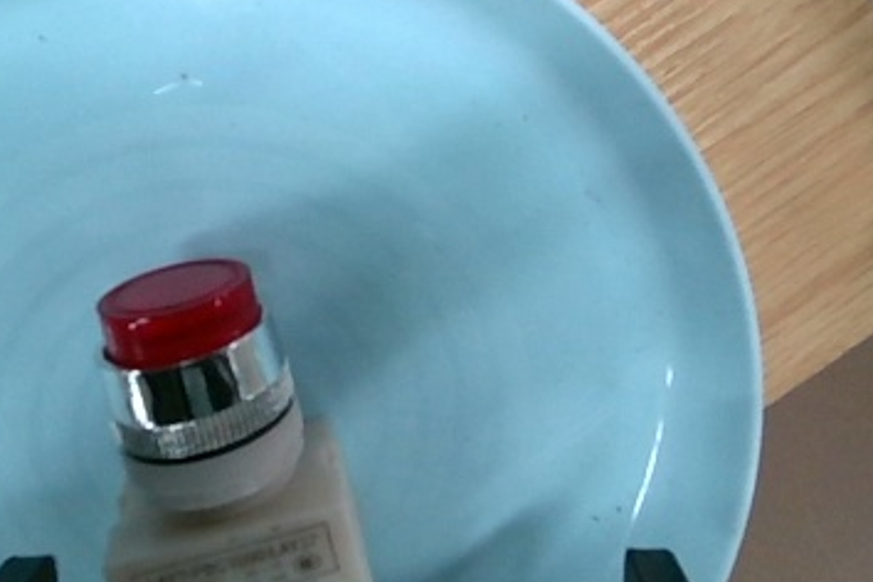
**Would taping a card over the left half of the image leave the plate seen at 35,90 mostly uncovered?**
no

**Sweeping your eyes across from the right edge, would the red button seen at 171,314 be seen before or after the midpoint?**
after

